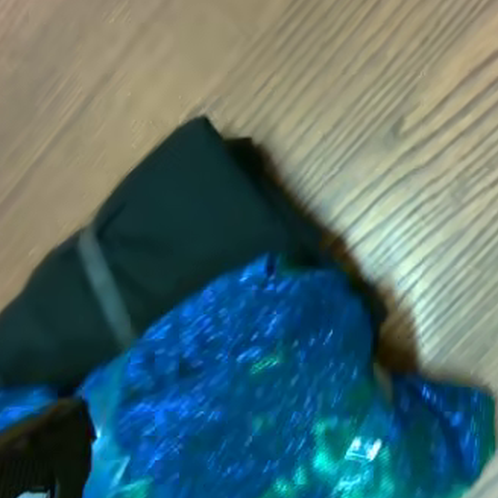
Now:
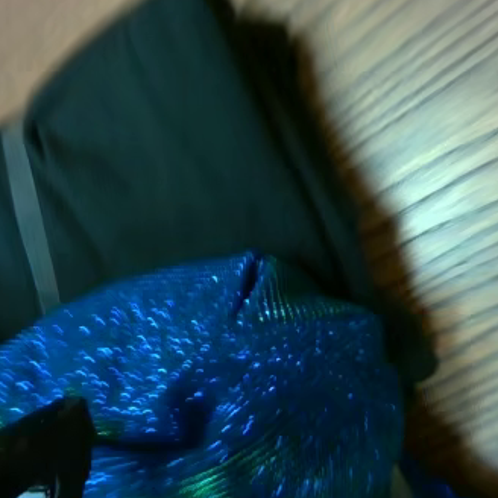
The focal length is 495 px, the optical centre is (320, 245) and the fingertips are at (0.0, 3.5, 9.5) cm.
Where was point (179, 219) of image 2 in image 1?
[216, 256]
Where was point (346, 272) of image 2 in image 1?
[320, 261]
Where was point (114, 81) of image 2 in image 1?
[158, 191]
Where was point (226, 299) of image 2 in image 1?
[254, 286]
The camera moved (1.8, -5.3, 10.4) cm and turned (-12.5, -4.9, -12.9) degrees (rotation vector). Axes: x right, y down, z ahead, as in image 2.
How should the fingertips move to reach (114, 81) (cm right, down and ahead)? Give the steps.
Match in image 1: (158, 191)
Lens distortion: small
Corrected for the turn = (158, 191) rotated by (12.5, 4.9, 12.9) degrees = (225, 49)
Parallax in x = 225 - 114 = 111 px
Pixels from centre = 225 - 320 = -95 px
Depth = (focal length * move right - pixels from centre * move ahead) / parallax = (495 * 1.8 - (-95) * 10.4) / 111 = (891 - (-988)) / 111 = 1879 / 111 = 16.9 cm
Right of the camera = (x - centre x) * depth / focal length = (114 - 320) * 16.9 / 495 = -7.0 cm
Down from the camera = (y - centre y) * depth / focal length = (81 - 245) * 16.9 / 495 = -5.6 cm
Offset = (right, down, depth) - fingertips = (-7.0, -5.6, 16.9) - (0.0, 3.5, 9.5) = (-7.0, -9.1, 7.4) cm
Between the fingers? no
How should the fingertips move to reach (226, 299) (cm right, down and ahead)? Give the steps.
Match in image 1: (254, 286)
Lens distortion: small
Corrected for the turn = (254, 286) rotated by (12.5, 4.9, 12.9) degrees = (301, 167)
Parallax in y = 167 - 299 = -132 px
Pixels from centre = 167 - 245 = -78 px
Depth = (focal length * move down - pixels from centre * move ahead) / parallax = (495 * (-5.3) - (-78) * 10.4) / (-132) = (-2623.5 - (-811.2)) / (-132) = -1812.3 / (-132) = 13.7 cm
Right of the camera = (x - centre x) * depth / focal length = (226 - 320) * 13.7 / 495 = -2.6 cm
Down from the camera = (y - centre y) * depth / focal length = (299 - 245) * 13.7 / 495 = 1.5 cm
Offset = (right, down, depth) - fingertips = (-2.6, 1.5, 13.7) - (0.0, 3.5, 9.5) = (-2.6, -2.0, 4.2) cm
Between the fingers? no
